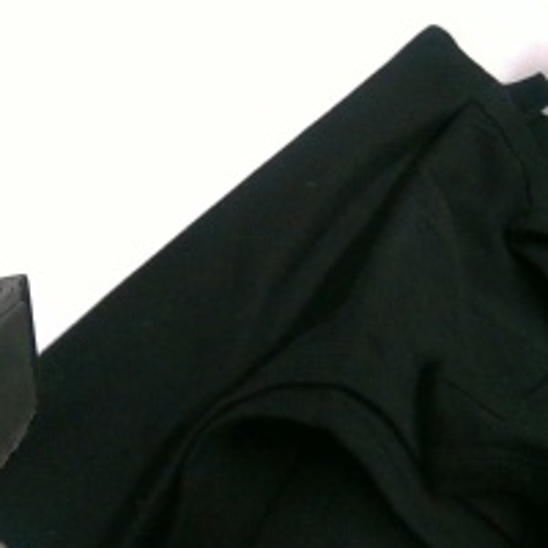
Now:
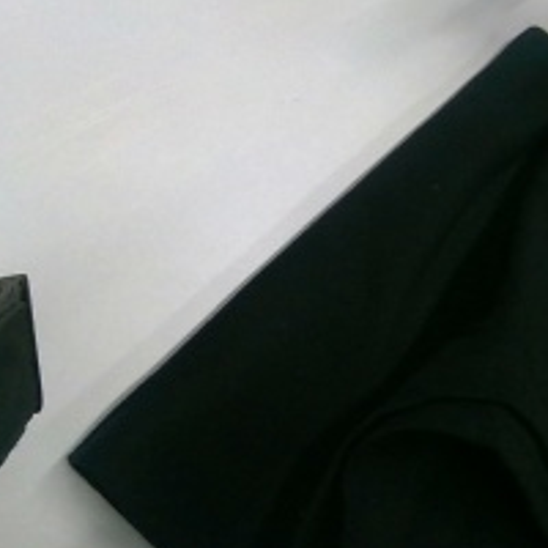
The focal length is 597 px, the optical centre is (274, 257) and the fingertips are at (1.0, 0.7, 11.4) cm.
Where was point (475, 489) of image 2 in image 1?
[328, 470]
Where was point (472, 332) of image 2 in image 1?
[332, 321]
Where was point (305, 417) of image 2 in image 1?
[162, 411]
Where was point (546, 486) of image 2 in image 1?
[397, 463]
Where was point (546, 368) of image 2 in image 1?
[404, 352]
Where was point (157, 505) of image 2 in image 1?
[10, 502]
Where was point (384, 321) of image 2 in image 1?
[251, 316]
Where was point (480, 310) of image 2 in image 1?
[346, 300]
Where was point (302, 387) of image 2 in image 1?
[162, 382]
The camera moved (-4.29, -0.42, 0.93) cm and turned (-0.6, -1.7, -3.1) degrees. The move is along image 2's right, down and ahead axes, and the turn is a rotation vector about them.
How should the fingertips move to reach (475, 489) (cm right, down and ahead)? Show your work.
Same point in image 1: (328, 470)
Lens distortion: small
Without the rotation = (328, 470) rotated by (0.6, 1.7, 3.1) degrees = (334, 467)
Disparity in x = 334 - 475 = -141 px
Pixels from centre = 334 - 274 = 60 px
Depth = (focal length * move right - pixels from centre * move ahead) / disparity = (597 * (-4.29) - 60 * 0.93) / (-141) = (-2561.13 - 55.8) / (-141) = -2616.93 / (-141) = 18.6 cm
Right of the camera = (x - centre x) * depth / focal length = (475 - 274) * 18.6 / 597 = 6.3 cm
Down from the camera = (y - centre y) * depth / focal length = (489 - 257) * 18.6 / 597 = 7.2 cm
From the fingertips = (right, down, depth) - fingertips = (6.3, 7.2, 18.6) - (1.0, 0.7, 11.4) = (5.3, 6.5, 7.2) cm
Between the fingers? no
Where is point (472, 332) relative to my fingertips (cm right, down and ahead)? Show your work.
Same point in image 1: (332, 321)
Lens distortion: small
Without the rotation = (332, 321) rotated by (0.6, 1.7, 3.1) degrees = (346, 318)
Disparity in x = 346 - 472 = -126 px
Pixels from centre = 346 - 274 = 72 px
Depth = (focal length * move right - pixels from centre * move ahead) / disparity = (597 * (-4.29) - 72 * 0.93) / (-126) = (-2561.13 - 66.96) / (-126) = -2628.09 / (-126) = 20.9 cm
Right of the camera = (x - centre x) * depth / focal length = (472 - 274) * 20.9 / 597 = 6.9 cm
Down from the camera = (y - centre y) * depth / focal length = (332 - 257) * 20.9 / 597 = 2.6 cm
From the fingertips = (right, down, depth) - fingertips = (6.9, 2.6, 20.9) - (1.0, 0.7, 11.4) = (5.9, 1.9, 9.5) cm
Between the fingers? no
